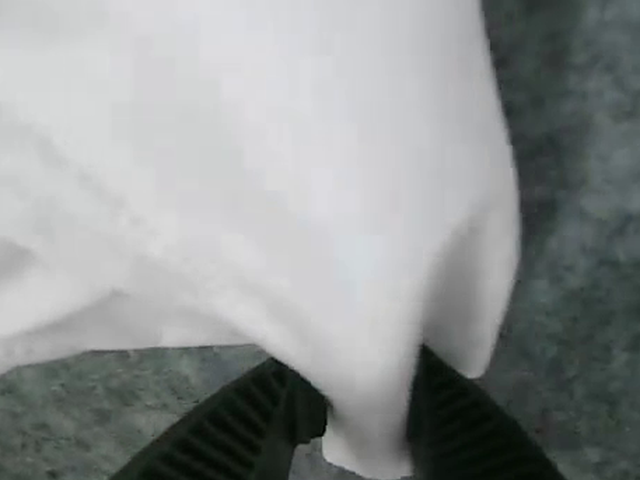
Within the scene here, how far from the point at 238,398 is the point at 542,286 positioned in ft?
0.18

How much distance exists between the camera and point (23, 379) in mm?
140

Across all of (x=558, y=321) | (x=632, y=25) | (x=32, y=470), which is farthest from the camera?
(x=32, y=470)

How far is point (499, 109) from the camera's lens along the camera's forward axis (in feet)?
0.29

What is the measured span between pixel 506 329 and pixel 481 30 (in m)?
0.05

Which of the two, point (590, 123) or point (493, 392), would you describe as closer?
point (590, 123)

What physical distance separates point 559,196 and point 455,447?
0.04 m

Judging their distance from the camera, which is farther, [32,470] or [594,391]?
[32,470]

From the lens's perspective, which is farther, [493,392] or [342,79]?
[493,392]

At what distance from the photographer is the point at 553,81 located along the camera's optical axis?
8.7 centimetres

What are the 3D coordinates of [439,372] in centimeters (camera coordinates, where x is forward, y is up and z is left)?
(10.8, -2.3, -2.1)

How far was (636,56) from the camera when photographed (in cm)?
8.3

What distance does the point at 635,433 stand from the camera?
11.5 cm

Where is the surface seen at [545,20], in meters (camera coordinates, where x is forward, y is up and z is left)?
(0.084, 0.029, -0.030)

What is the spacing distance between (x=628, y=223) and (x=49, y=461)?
5.39 inches

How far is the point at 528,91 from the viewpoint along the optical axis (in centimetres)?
8.9

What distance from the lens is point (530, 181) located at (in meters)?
0.10

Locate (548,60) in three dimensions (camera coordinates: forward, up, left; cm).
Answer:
(8.6, 2.5, -3.2)

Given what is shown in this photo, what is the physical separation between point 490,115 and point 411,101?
0.01m

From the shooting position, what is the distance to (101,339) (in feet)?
0.42

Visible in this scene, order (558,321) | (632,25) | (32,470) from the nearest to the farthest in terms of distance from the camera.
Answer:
(632,25) → (558,321) → (32,470)

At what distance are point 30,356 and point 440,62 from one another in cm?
10.3

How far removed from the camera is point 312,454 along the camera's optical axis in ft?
0.44
